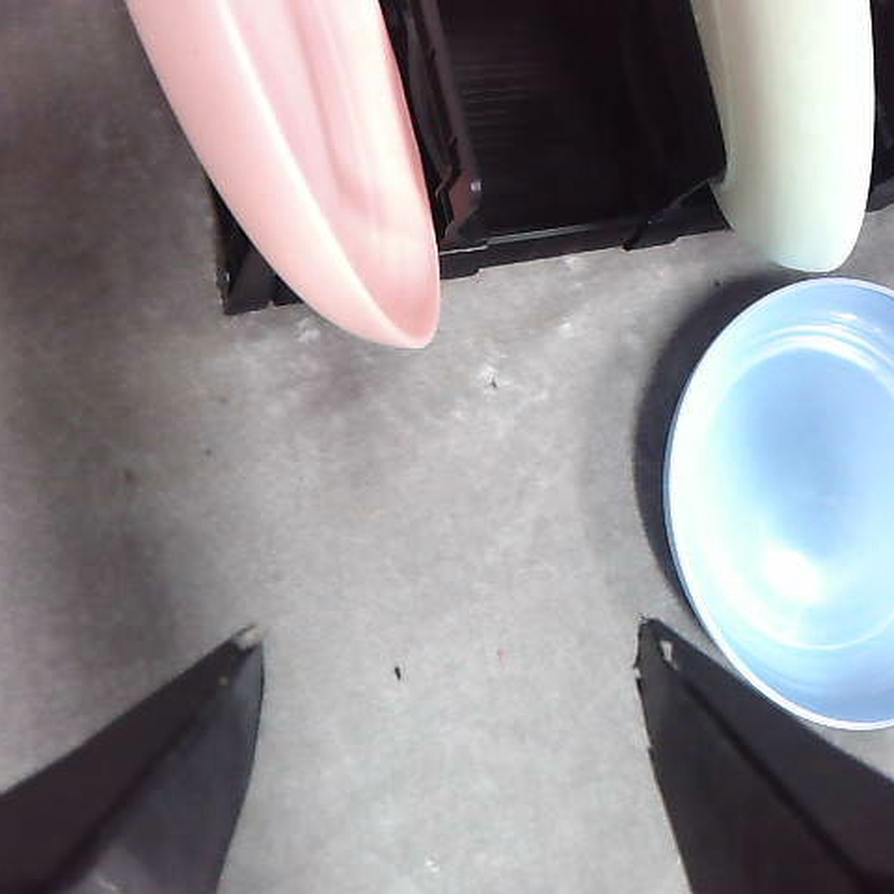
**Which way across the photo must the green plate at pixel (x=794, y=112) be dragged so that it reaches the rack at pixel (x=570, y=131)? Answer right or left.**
Left

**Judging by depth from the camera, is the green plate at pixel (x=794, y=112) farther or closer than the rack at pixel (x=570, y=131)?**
Closer

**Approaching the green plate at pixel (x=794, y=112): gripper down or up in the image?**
Up

